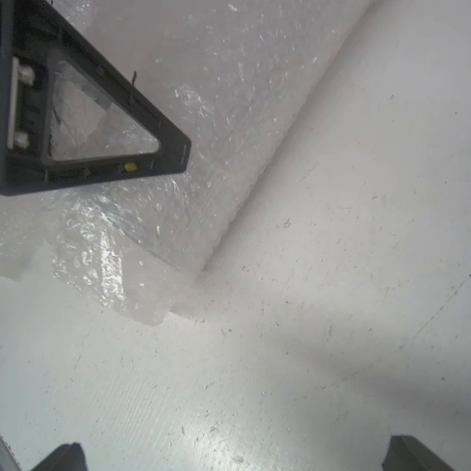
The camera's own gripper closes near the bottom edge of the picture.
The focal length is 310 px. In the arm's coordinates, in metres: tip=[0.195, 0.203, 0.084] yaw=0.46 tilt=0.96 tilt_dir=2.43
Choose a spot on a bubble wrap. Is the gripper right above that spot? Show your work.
Bubble wrap: pixel (228, 58)
Going straight down, the gripper lands at: (288, 441)
Error right in the image ≈ -0.002 m
Error up in the image ≈ 0.193 m
Image right, in the arm's axes = (cos(yaw), sin(yaw)) = (cos(0.46), sin(0.46)) = (0.896, 0.444)
Image up, in the arm's axes = (-sin(yaw), cos(yaw)) = (-0.444, 0.896)
Move = error right × image right + error up × image up = -0.002 × (0.896, 0.444) + 0.193 × (-0.444, 0.896) = (-0.087, 0.172) m
Target = tip + move = (0.195, 0.203) + (-0.087, 0.172) = (0.108, 0.375) m
Length of the move = √((-0.087)² + 0.172²) = 0.193 m
Lined up (within 0.02 m)? 0.193 ≥ 0.02, so no
